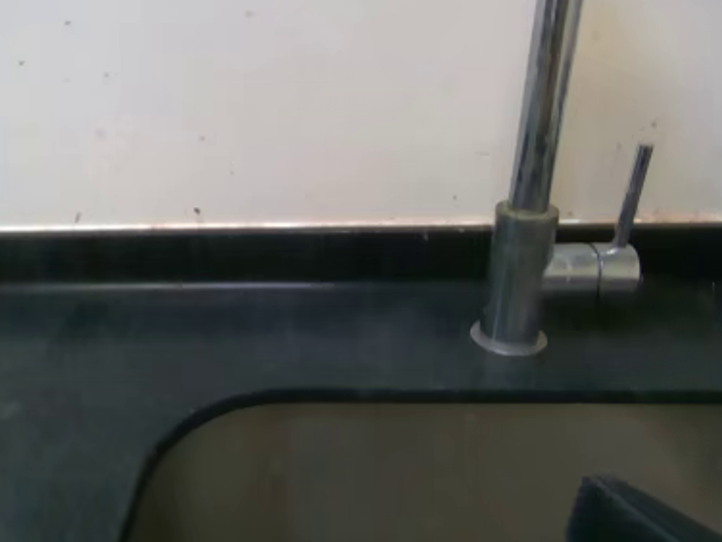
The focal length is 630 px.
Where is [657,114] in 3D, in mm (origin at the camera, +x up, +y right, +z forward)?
(113, 211, 490)

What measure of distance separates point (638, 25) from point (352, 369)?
1.008ft

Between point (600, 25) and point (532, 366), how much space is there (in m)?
0.239

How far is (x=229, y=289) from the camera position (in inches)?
19.30

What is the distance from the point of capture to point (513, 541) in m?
0.381

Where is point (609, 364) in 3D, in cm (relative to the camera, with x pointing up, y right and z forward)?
(-5.9, 15.4, 42.0)

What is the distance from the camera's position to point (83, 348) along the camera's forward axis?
411 millimetres

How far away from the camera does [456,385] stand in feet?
1.275

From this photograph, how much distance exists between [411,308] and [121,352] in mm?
209

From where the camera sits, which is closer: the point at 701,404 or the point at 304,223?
the point at 701,404

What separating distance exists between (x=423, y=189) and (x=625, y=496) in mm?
409

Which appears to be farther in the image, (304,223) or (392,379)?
(304,223)

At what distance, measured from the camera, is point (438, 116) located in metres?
0.470

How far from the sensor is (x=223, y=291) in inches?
19.18

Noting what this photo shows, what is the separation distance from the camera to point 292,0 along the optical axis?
428 mm

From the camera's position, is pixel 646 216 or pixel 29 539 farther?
pixel 646 216

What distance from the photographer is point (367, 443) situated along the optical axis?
371 mm

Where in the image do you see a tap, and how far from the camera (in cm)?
(534,160), 38.3 cm
